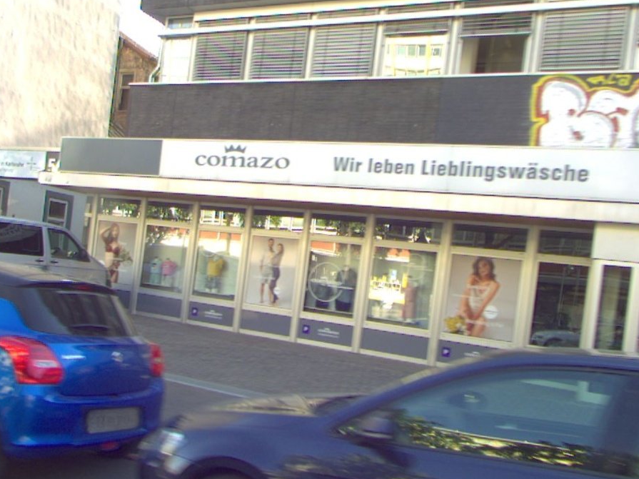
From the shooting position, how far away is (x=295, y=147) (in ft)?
45.2

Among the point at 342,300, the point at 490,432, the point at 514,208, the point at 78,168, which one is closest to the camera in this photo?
the point at 490,432

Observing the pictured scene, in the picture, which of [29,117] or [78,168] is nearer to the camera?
[78,168]

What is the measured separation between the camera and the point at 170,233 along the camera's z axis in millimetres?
17055

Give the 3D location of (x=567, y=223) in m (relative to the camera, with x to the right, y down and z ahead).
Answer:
(4.07, -0.24, 12.09)

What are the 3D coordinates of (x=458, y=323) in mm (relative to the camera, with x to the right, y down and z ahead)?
(2597, 1535, 13560)

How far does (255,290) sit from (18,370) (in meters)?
11.1

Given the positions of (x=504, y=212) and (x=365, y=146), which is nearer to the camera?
(x=504, y=212)

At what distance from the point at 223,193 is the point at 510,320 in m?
5.96

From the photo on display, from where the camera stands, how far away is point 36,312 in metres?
4.65

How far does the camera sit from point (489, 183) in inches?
481

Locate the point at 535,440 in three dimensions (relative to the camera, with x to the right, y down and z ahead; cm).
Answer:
(127, 115, 424)

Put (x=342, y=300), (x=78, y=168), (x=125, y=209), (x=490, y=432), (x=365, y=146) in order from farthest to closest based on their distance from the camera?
(x=125, y=209), (x=78, y=168), (x=342, y=300), (x=365, y=146), (x=490, y=432)

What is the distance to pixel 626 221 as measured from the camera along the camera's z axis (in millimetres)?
11112

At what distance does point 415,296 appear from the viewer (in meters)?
14.3

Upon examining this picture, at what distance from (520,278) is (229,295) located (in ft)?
21.4

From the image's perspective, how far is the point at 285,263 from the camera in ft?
49.6

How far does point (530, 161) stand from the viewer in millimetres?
11984

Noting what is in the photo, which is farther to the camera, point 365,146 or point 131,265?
point 131,265

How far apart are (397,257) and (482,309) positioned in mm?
2108

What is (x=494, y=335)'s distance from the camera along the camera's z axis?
13.3 m

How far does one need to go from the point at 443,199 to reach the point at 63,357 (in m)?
8.74

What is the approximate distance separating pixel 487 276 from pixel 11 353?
10472 mm
